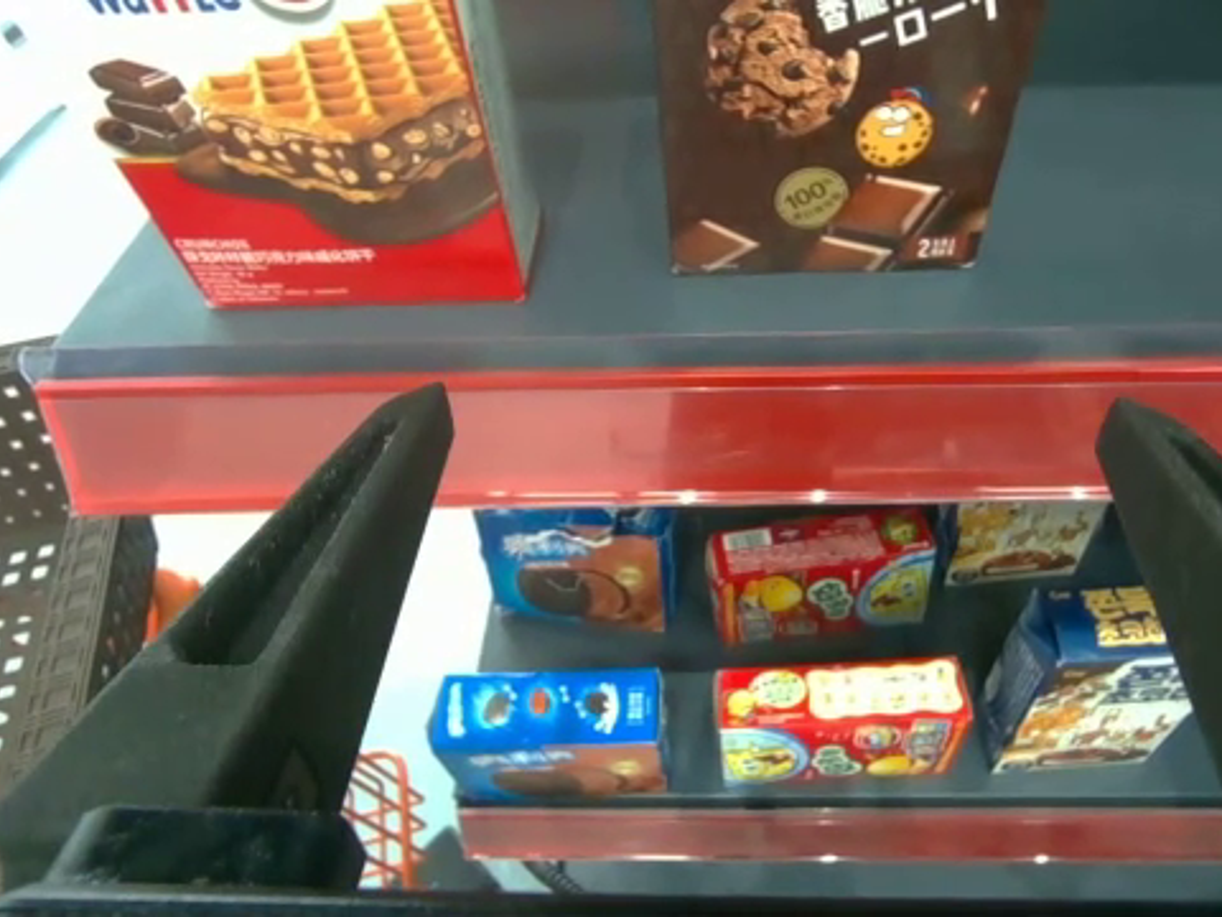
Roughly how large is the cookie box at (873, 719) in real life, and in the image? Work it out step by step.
Real size ≈ 14.9 cm
Edge pixels: (719, 728), (971, 714)
Size in the image = √((971 − 719)² + (728 − 714)²) = 252 px
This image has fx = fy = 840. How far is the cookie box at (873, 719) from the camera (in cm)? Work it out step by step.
Depth = focal length × real size / size in the image = 840 × 14.9 / 252 = 49.7 cm
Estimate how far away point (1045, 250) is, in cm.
24.5
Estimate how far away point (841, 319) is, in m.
0.23
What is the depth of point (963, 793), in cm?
53.2
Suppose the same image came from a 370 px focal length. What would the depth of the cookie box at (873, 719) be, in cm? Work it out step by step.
Depth = focal length × real size / size in the image = 370 × 14.9 / 252 = 21.9 cm
